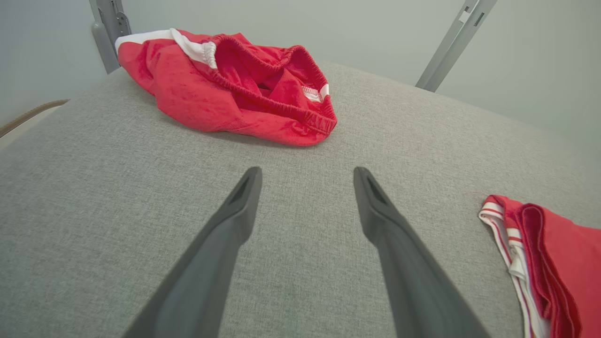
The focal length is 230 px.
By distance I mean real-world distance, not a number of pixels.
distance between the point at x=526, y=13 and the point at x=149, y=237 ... 93.3 centimeters.
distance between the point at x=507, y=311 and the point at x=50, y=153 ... 41.3 centimeters.
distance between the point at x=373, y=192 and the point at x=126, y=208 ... 18.2 centimeters.
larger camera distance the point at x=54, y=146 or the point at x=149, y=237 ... The point at x=54, y=146.
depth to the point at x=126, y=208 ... 17.0 centimeters.
